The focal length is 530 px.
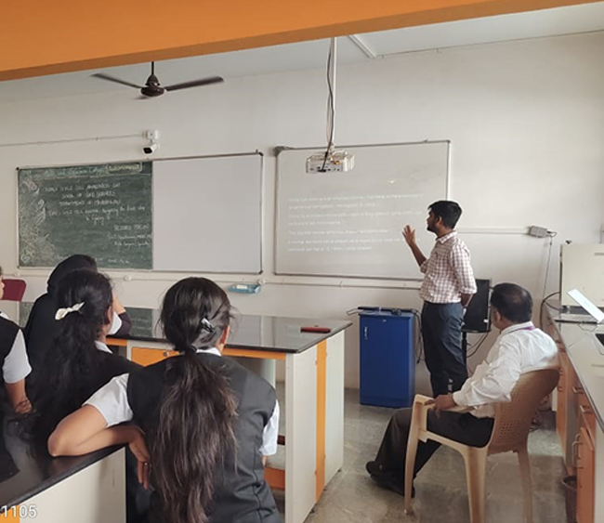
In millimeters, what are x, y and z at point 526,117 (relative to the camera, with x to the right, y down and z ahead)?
(1792, -1150, 4199)

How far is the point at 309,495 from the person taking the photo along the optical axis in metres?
2.54

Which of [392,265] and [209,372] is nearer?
[209,372]

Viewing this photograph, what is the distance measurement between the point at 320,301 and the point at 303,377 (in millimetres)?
2391

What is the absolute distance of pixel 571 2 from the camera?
1.66 meters

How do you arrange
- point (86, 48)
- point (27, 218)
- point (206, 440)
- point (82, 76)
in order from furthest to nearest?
point (27, 218)
point (82, 76)
point (86, 48)
point (206, 440)

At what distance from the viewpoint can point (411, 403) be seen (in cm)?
421

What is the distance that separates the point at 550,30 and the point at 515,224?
1482 millimetres

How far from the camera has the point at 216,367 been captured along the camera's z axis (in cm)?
138

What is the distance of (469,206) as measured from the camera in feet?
14.3

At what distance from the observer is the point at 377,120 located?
461cm

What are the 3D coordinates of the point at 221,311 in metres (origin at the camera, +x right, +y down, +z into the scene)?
(-0.22, 0.14, 1.45)

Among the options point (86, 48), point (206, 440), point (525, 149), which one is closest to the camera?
point (206, 440)

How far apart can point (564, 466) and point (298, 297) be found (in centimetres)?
255

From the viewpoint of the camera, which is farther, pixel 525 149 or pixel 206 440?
pixel 525 149

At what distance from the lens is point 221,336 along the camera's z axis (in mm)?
1463

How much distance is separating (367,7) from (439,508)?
90.4 inches

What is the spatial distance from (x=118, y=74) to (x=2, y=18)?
2842mm

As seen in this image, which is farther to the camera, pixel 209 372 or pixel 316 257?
pixel 316 257

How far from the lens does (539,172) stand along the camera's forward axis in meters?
4.18

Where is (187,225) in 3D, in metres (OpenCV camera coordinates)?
(-1.15, -0.36, 5.26)

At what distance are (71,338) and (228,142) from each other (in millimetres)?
3700

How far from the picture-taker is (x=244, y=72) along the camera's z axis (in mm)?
4910
